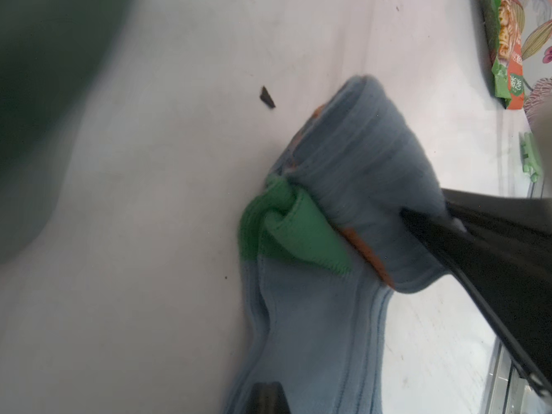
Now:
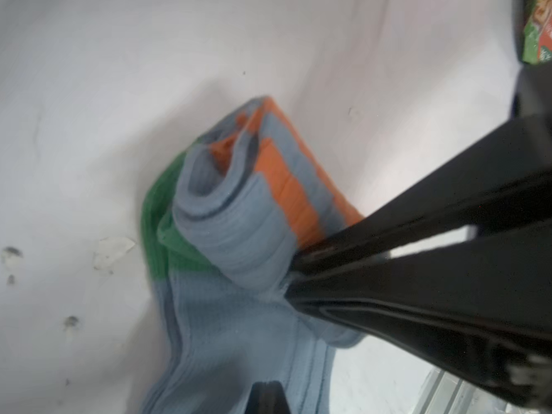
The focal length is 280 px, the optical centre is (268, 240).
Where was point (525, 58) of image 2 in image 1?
[498, 94]
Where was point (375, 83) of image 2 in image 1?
hidden
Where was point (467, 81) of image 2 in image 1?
[448, 144]
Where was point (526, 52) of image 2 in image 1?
[498, 89]
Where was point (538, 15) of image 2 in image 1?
[504, 53]
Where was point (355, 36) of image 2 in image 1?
hidden
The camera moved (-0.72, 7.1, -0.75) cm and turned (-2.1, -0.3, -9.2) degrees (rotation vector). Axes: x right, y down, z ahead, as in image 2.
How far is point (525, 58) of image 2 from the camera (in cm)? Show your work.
Same point in image 1: (498, 94)
Lens distortion: small, but non-square pixels can throw off triangulation
Estimated depth ~ 32.6 cm
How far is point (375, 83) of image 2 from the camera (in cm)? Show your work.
Same point in image 1: hidden, so can't triangulate
Estimated depth ~ 16.9 cm
